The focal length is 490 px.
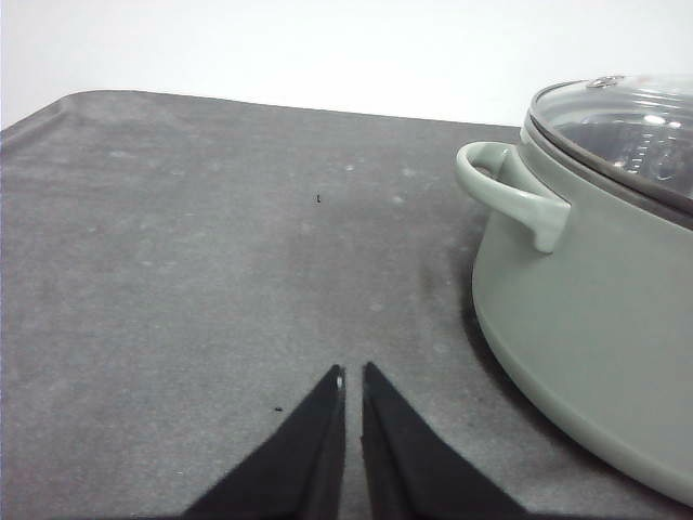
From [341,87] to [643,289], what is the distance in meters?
0.580

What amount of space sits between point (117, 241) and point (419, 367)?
24.8 centimetres

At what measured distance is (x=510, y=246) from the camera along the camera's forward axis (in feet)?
0.820

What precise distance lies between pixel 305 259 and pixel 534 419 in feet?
0.646

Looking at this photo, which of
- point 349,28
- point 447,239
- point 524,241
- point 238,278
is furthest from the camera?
point 349,28

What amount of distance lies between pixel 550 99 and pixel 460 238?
0.522ft

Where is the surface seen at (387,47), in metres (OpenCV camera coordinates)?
(0.036, -0.285, 0.662)

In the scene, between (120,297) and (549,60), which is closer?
(120,297)

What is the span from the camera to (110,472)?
0.726 feet

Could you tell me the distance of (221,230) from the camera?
40.5 cm

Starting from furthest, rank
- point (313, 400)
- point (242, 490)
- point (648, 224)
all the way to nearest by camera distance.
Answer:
point (648, 224)
point (313, 400)
point (242, 490)

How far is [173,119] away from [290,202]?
0.259 m

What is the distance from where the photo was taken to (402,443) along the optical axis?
0.248 ft

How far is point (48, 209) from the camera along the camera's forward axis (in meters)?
0.405

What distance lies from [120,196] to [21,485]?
279mm

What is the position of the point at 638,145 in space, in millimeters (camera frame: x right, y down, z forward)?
(188, -77, 335)

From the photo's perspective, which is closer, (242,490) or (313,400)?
(242,490)

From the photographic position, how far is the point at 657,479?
0.213 m

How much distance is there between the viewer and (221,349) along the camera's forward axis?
292mm

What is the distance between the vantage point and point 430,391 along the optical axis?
10.99 inches

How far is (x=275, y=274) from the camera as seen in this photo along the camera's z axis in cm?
36.1

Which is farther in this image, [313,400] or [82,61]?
[82,61]

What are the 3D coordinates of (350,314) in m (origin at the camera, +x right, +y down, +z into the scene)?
(-0.007, 0.037, 0.330)
